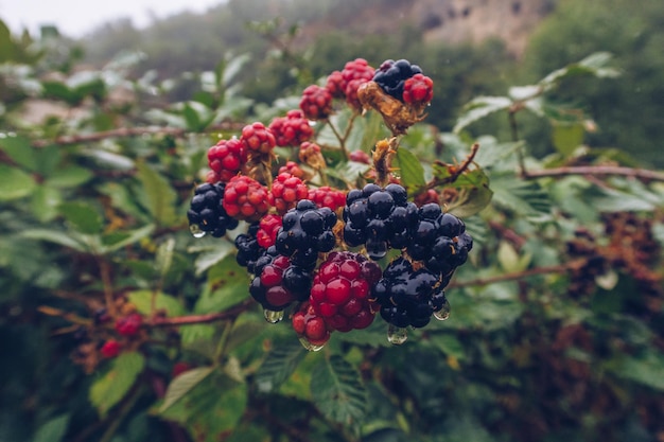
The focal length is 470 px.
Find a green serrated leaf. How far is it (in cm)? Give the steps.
Pixel: (338, 391)
Edges: (324, 359), (355, 425)
Span in pixels = sqrt((355 - 324)**2 + (425 - 359)**2) = 73 px
Real span ~ 2.7 cm
Depth = focal length * real span / span in pixels = 470 * 2.7 / 73 = 17.4 cm
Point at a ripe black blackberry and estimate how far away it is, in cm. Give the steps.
Pixel: (379, 218)
Edges: (344, 227), (417, 212)
Span in pixels = sqrt((417 - 344)**2 + (227 - 212)**2) = 75 px
Real span ~ 1.9 cm
Depth = focal length * real span / span in pixels = 470 * 1.9 / 75 = 11.9 cm
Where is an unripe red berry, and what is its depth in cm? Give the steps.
Pixel: (245, 198)
Edges: (226, 186), (266, 212)
Span in pixels = sqrt((266 - 226)**2 + (212 - 186)**2) = 48 px
Real span ~ 1.4 cm
Depth = focal length * real span / span in pixels = 470 * 1.4 / 48 = 13.7 cm
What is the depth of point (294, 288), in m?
0.12
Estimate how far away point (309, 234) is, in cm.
12.1
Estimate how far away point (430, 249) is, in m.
0.12
